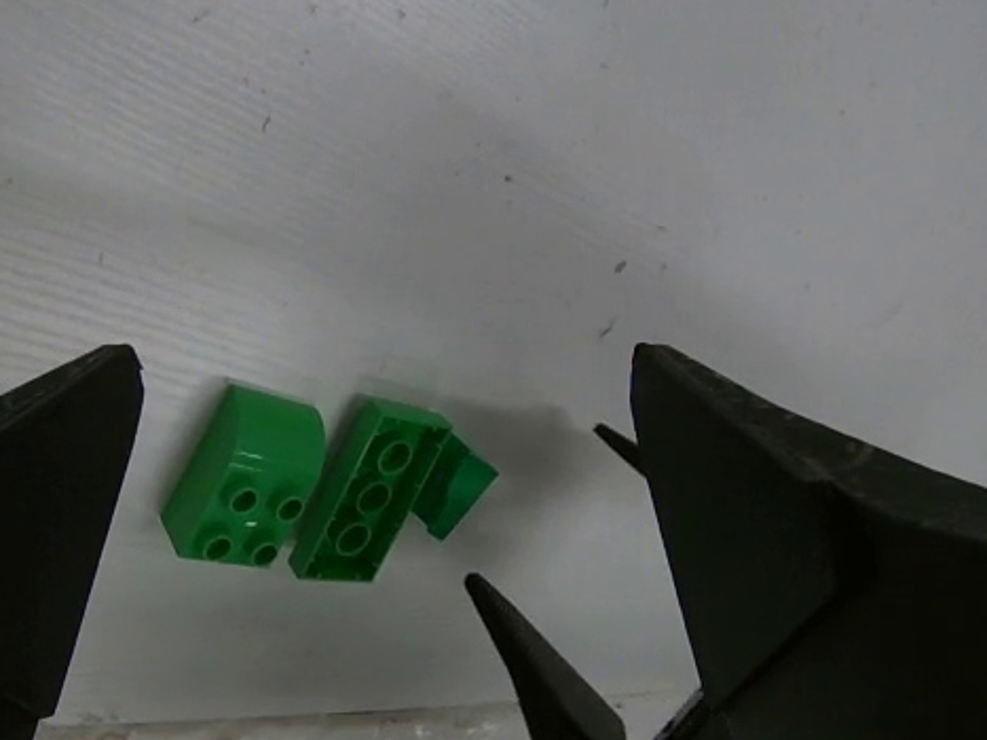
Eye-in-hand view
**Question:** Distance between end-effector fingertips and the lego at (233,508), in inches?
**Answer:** ~4 inches.

